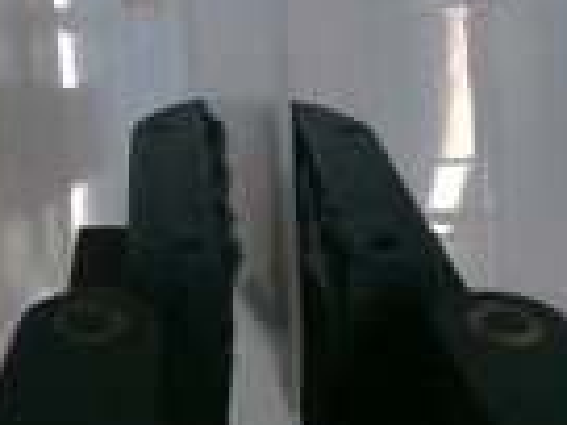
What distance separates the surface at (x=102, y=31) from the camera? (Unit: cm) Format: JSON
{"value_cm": 27}
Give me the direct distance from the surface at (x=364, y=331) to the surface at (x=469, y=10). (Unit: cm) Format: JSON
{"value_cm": 25}
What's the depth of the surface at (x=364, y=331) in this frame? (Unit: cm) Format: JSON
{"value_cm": 8}
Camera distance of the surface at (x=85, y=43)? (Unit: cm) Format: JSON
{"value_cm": 27}
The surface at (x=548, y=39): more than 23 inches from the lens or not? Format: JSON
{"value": false}
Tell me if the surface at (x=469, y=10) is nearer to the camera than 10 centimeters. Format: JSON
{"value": false}
